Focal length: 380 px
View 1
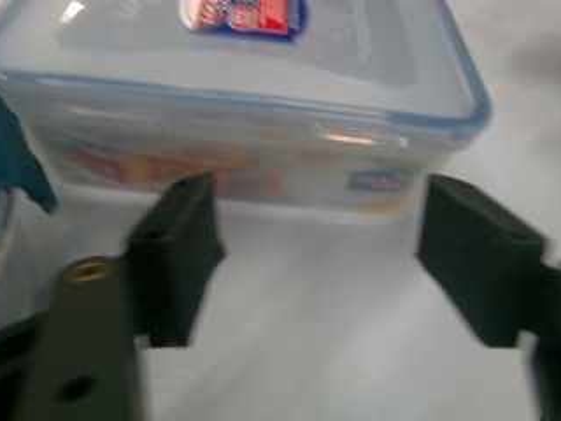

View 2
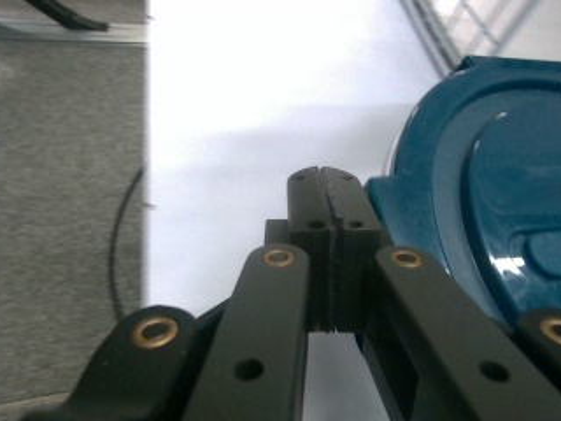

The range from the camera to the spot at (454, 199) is 0.106 metres.
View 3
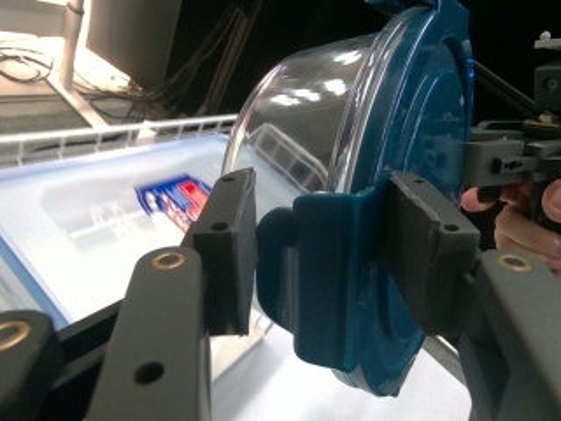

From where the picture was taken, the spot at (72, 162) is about 0.215 metres away.
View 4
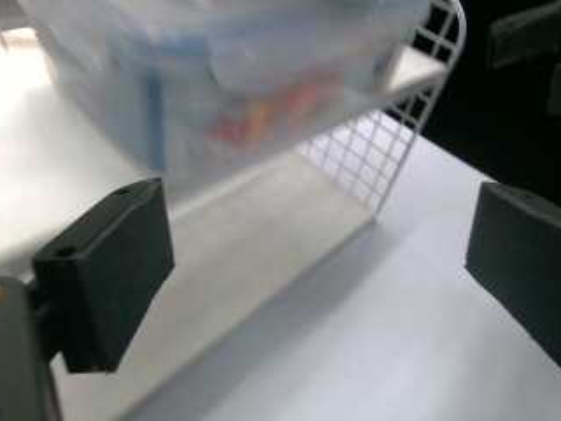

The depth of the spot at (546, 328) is 0.080 metres.
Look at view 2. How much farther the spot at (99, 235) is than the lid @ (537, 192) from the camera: 0.702 metres.
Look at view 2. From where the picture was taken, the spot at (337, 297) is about 0.086 metres away.
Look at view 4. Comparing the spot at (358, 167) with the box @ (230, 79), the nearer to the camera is the box @ (230, 79).
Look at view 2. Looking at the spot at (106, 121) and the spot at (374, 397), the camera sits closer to the spot at (374, 397).
